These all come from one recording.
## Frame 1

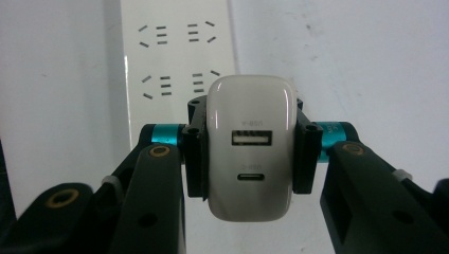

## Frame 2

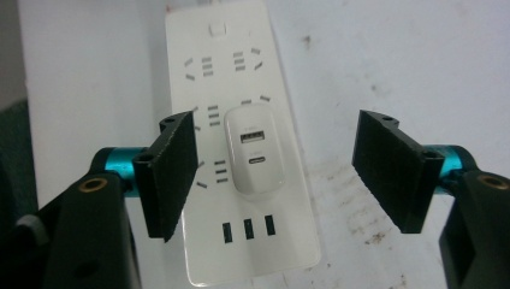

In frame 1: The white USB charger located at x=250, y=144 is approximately 3.3 centimetres in width.
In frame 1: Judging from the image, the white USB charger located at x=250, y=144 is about 6.0 centimetres long.
